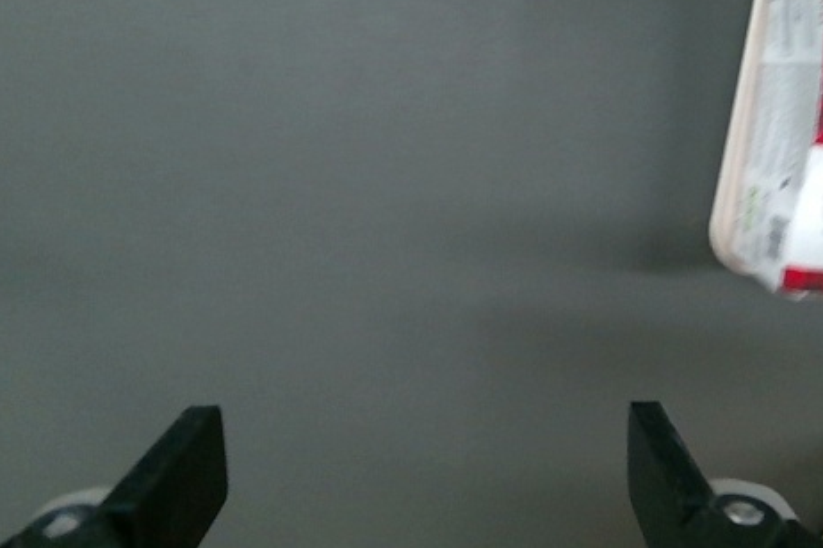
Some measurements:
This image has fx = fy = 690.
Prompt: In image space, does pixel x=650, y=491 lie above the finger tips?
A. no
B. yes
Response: A

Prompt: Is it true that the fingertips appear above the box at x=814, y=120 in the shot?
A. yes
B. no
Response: B

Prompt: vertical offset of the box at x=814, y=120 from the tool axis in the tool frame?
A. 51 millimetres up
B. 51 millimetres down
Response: A

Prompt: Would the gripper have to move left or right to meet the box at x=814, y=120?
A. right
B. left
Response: A

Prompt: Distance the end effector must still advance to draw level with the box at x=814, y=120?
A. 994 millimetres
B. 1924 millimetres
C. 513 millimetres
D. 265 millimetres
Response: D

